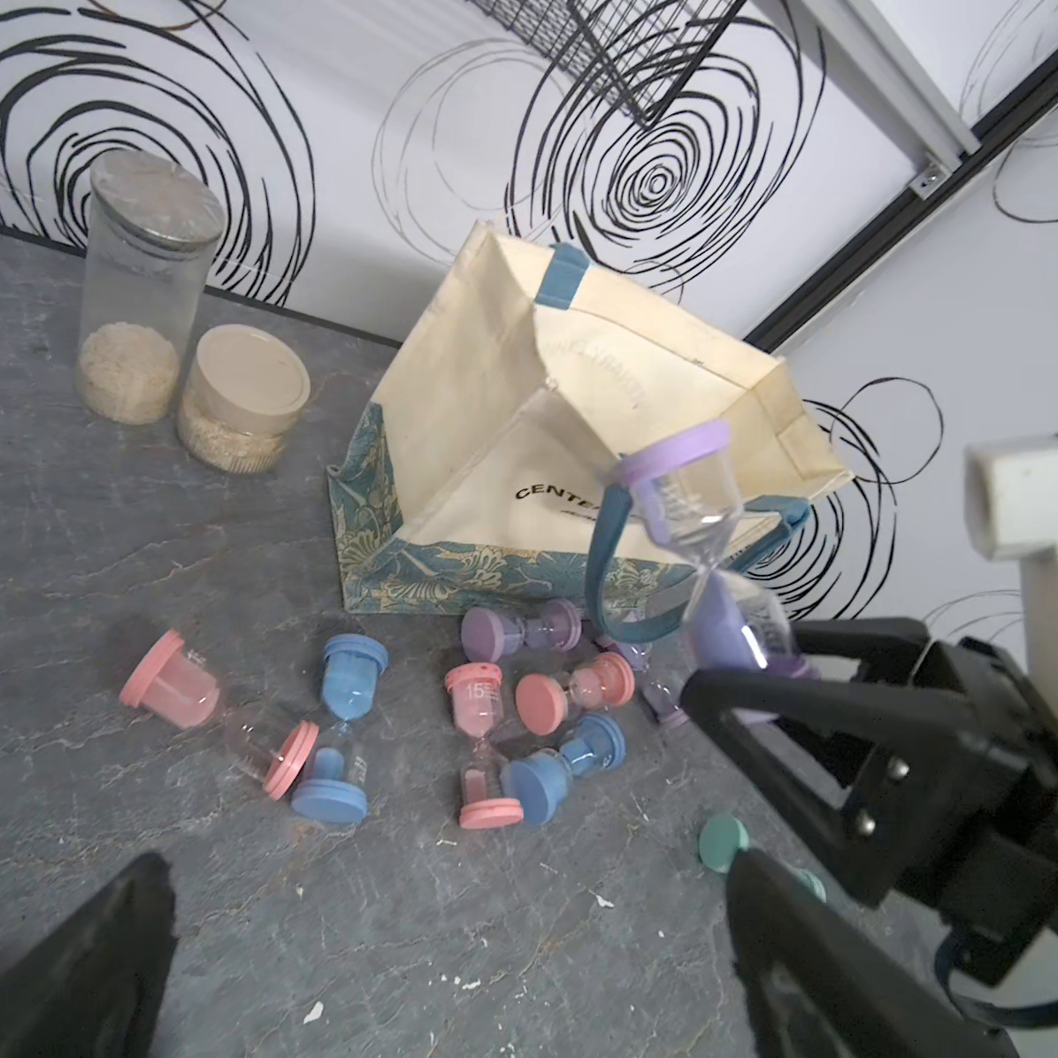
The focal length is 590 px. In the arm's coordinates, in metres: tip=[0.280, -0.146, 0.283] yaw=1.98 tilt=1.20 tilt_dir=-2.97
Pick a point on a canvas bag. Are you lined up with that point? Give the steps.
Canvas bag: at (496, 502)
Where the gripper would land, going straight down: (142, 971)
Offset right in the picture ≈ 0.132 m
Offset up in the picture ≈ 0.241 m
Picture right, in the arm's axes = (cos(yaw), sin(yaw)) = (cos(1.98), sin(1.98)) = (-0.398, 0.917)
Picture up, in the arm's axes = (-sin(yaw), cos(yaw)) = (-0.917, -0.398)
Move = offset right × picture right + offset up × picture up = 0.132 × (-0.398, 0.917) + 0.241 × (-0.917, -0.398) = (-0.274, 0.025) m
Goal = tip + move = (0.280, -0.146) + (-0.274, 0.025) = (0.006, -0.121) m
Length of the move = √((-0.274)² + 0.025²) = 0.275 m
Lined up (within 0.02 m)? 0.275 ≥ 0.02, so no
